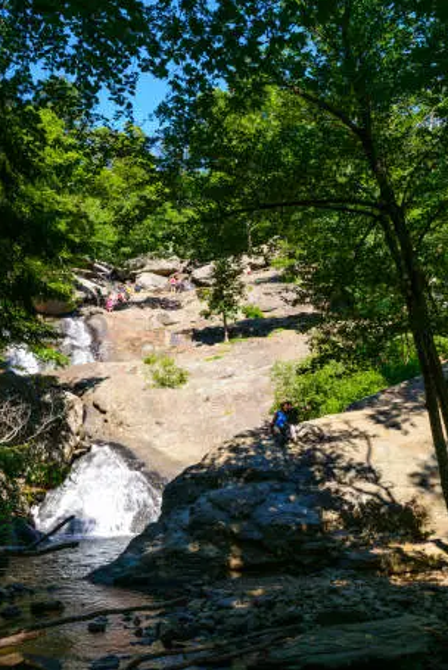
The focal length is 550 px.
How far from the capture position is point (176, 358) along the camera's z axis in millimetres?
32513

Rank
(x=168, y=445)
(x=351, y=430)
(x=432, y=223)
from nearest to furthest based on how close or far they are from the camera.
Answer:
(x=432, y=223)
(x=351, y=430)
(x=168, y=445)

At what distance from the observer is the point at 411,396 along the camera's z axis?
13224 millimetres

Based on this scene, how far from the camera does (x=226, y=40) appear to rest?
17.7 ft

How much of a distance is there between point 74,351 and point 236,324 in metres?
10.8

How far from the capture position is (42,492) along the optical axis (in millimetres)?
20349

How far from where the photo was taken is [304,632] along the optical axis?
661 centimetres

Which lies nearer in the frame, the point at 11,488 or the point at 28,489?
the point at 11,488

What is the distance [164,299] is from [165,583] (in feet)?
113

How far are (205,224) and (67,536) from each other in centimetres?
1503

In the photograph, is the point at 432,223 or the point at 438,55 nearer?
the point at 438,55

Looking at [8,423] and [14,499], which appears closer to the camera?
[14,499]

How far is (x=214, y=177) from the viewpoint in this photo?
252 inches

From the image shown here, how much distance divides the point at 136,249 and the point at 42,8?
47567 mm

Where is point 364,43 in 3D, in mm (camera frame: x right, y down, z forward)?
(1496, -3097, 5880)

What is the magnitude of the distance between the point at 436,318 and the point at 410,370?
15.2m

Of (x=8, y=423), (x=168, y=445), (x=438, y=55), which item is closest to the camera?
(x=438, y=55)

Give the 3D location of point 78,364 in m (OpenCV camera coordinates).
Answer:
(-8.03, 1.64, 30.50)

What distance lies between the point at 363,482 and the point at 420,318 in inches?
235

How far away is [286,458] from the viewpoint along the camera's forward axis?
11.7 metres

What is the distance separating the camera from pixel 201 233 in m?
6.54

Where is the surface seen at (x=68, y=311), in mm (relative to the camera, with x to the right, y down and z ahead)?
(-9963, -1499, 35392)

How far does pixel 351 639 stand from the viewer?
579cm
